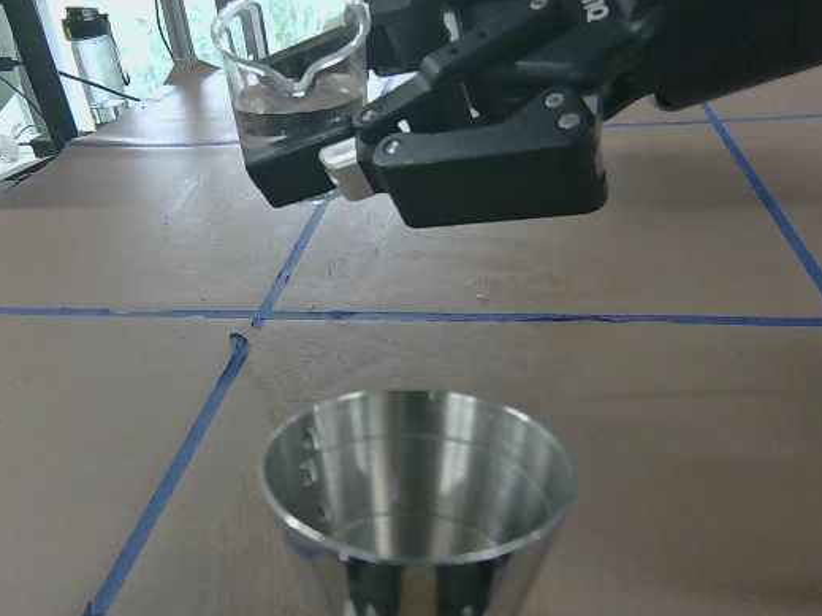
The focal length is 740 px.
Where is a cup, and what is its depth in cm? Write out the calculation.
Position in the image: (271, 46)
Endpoints: (226, 77), (365, 39)
Size in the image = √((365 - 226)² + (77 - 39)²) = 144 px
True size ≈ 4.5 cm
Distance from the camera = focal length · true size / size in the image = 740 · 4.5 / 144 = 23.1 cm
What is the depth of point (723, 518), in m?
0.35
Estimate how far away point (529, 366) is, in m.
0.47
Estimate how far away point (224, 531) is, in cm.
38.3
